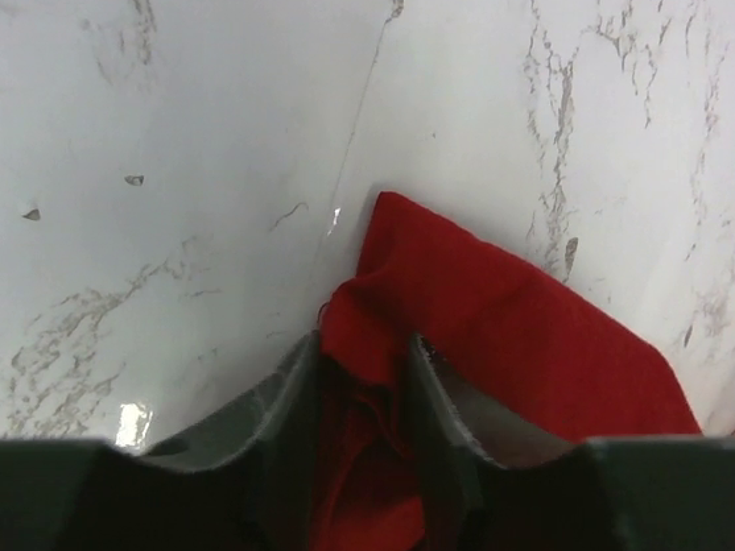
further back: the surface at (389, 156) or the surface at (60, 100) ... the surface at (389, 156)
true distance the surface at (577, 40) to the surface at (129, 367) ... 17.6 cm
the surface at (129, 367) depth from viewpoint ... 13.4 cm
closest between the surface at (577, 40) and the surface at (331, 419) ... the surface at (331, 419)
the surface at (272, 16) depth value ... 12.5 cm
